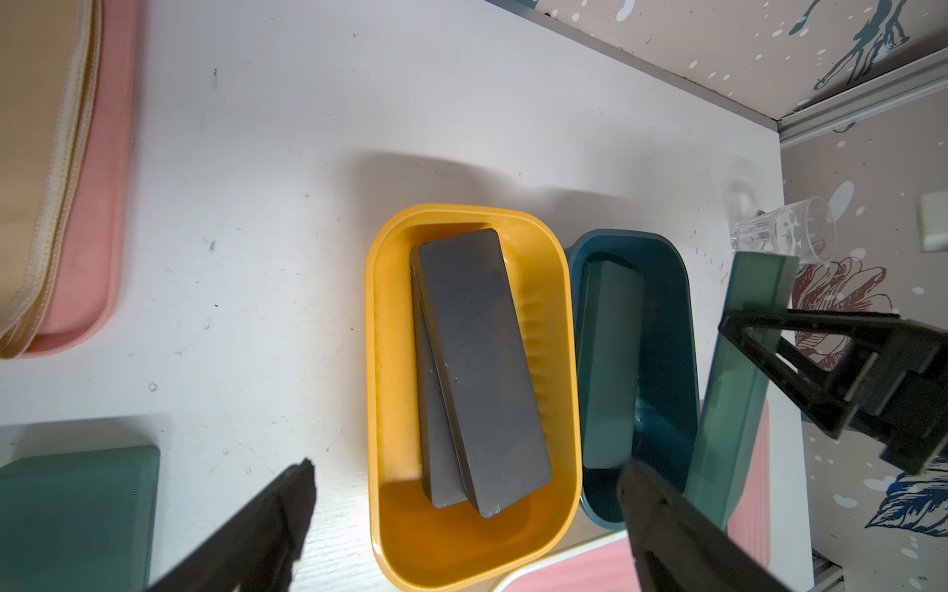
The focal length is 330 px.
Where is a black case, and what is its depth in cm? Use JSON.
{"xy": [459, 268], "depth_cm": 24.6}
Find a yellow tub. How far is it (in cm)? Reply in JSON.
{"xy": [439, 549], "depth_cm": 23.9}
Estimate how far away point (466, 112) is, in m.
0.328
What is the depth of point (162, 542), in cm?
21.1
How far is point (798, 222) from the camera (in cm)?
43.4
